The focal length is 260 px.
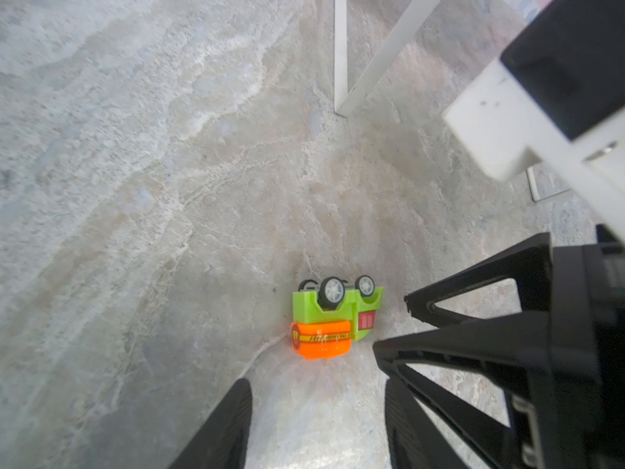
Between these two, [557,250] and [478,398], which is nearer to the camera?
[557,250]

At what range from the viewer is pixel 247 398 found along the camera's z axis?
86 millimetres

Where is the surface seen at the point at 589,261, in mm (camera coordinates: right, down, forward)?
(105, 9, 96)

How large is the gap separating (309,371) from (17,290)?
12.9 centimetres

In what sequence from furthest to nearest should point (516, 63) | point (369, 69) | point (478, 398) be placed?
1. point (478, 398)
2. point (369, 69)
3. point (516, 63)

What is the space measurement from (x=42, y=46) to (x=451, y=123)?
18.5cm

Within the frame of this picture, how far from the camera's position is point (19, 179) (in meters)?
0.11

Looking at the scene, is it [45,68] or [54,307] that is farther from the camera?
[45,68]

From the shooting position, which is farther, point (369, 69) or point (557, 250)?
point (369, 69)

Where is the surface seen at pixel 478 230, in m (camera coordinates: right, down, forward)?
(0.161, -0.004, 0.250)

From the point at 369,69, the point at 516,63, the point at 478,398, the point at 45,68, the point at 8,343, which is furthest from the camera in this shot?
the point at 478,398

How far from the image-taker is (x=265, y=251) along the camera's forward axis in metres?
0.15

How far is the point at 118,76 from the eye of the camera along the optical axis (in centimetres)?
14.1

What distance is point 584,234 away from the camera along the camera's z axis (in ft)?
1.19

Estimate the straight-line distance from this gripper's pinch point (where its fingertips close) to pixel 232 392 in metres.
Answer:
0.03

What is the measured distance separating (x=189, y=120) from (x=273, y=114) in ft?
0.17

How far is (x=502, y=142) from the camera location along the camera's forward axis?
76mm

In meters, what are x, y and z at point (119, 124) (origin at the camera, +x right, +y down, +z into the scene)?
(-0.096, -0.051, 0.135)

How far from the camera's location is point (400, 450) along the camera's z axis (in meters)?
0.08

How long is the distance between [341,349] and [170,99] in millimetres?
157

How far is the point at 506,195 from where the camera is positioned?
0.29m

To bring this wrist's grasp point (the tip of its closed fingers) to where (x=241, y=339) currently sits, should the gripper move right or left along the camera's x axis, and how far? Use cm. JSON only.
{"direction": "left", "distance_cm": 3.8}

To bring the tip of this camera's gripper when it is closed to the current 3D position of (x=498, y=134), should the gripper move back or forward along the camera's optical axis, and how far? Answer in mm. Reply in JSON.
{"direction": "back", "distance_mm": 17}

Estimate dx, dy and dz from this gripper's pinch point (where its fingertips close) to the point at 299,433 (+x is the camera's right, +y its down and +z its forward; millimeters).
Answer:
(-8, 43, 41)

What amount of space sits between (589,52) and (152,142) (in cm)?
16.8

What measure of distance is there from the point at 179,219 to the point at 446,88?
0.30m

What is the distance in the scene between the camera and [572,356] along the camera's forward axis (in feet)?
0.22
